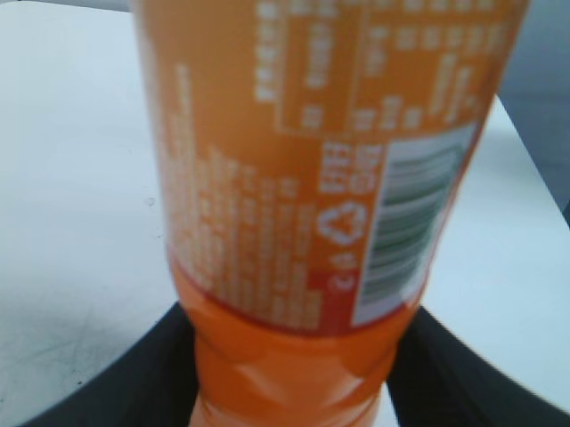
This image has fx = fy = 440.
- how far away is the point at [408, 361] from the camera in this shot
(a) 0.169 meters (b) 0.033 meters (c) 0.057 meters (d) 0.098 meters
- d
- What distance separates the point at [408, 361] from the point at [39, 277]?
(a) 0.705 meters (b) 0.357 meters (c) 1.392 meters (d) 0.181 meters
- d
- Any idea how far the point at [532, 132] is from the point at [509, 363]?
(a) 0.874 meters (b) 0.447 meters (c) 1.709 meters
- b
